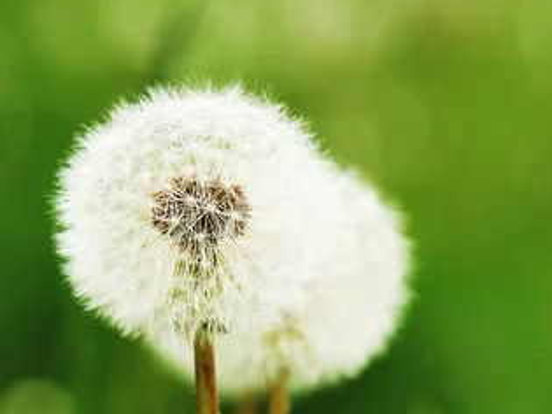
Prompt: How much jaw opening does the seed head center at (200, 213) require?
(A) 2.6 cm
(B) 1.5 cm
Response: (B)

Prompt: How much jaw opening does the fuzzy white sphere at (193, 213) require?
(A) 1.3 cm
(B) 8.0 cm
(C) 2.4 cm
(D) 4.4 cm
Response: (D)

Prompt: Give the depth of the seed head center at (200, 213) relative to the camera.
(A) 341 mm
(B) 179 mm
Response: (A)

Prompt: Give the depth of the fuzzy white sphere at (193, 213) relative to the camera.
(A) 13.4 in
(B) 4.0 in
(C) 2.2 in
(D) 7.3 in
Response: (A)

